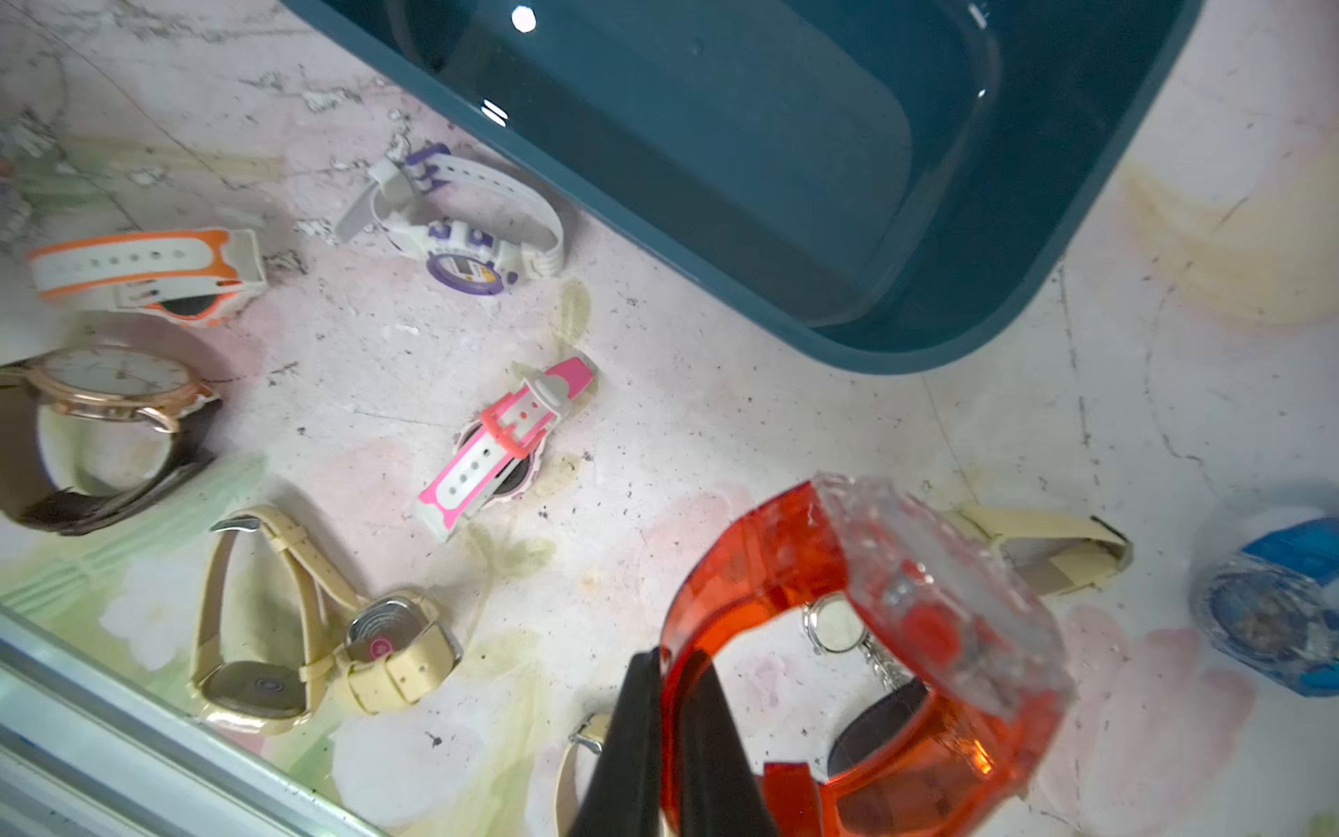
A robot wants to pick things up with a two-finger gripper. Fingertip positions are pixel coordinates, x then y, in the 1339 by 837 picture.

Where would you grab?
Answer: [[393, 591], [446, 688]]

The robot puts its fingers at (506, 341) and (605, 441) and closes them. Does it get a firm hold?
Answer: Yes

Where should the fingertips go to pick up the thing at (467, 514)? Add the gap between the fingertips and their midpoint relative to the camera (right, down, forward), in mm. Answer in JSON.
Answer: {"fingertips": [[475, 395], [554, 476]], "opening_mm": 41, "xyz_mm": [-56, 9, 180]}

